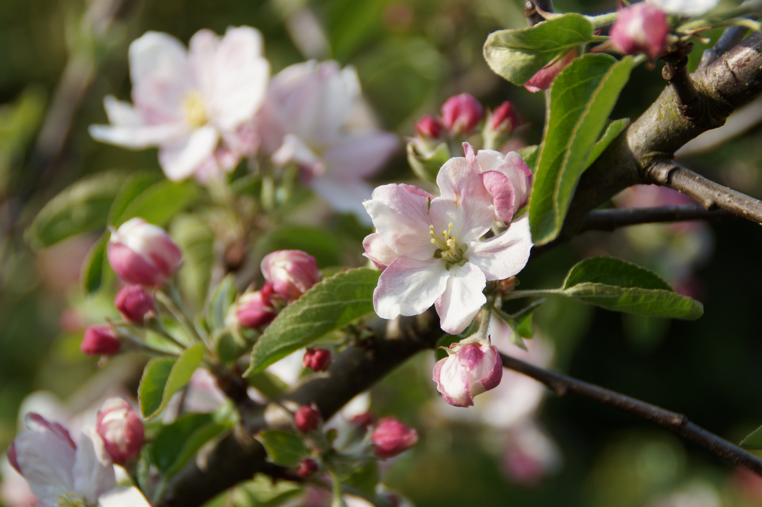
Give me the depth of pixel column 408, row 302. I need it in metres.
0.151 m
Which object lies further away from the lens, pixel column 346, row 203 or pixel column 303, row 265?
Pixel column 346, row 203
Estimate the camera's range to the flower petal located at column 92, row 466. I need it in metres.
0.172 m
From the camera, how far is the pink flower bud located at column 142, row 253? I need it in metres.
0.185 m
How far away from the viewer does pixel column 469, row 118 sit? I need it in metres.
0.186 m
